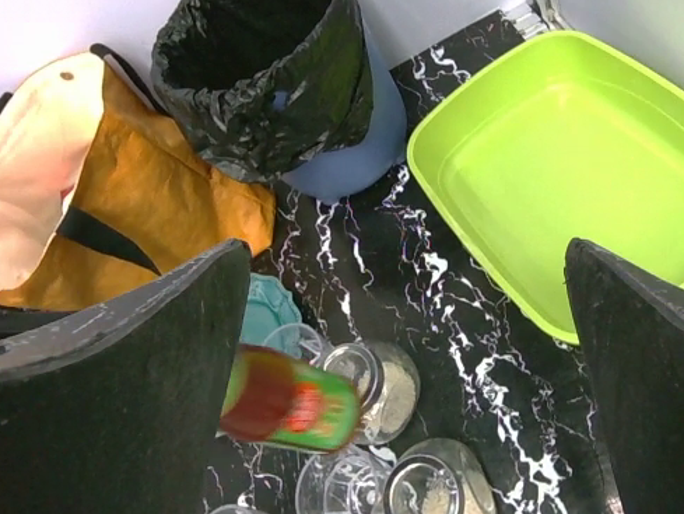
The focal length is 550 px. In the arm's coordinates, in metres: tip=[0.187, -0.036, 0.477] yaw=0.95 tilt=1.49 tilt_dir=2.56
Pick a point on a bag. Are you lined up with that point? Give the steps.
Bag: pixel (262, 74)
Where the gripper would land, going straight down: (600, 472)
Offset right in the image ≈ -0.223 m
Offset up in the image ≈ 0.319 m
Image right, in the arm's axes = (cos(yaw), sin(yaw)) = (cos(0.95), sin(0.95)) = (0.582, 0.813)
Image up, in the arm's axes = (-sin(yaw), cos(yaw)) = (-0.813, 0.582)
Move = offset right · image right + offset up · image up = -0.223 · (0.582, 0.813) + 0.319 · (-0.813, 0.582) = (-0.389, 0.004) m
New position = tip + move = (0.187, -0.036) + (-0.389, 0.004) = (-0.202, -0.032) m
Length of the move = √((-0.389)² + 0.004²) = 0.389 m
Lined up (within 0.02 m)? 0.389 ≥ 0.02, so no
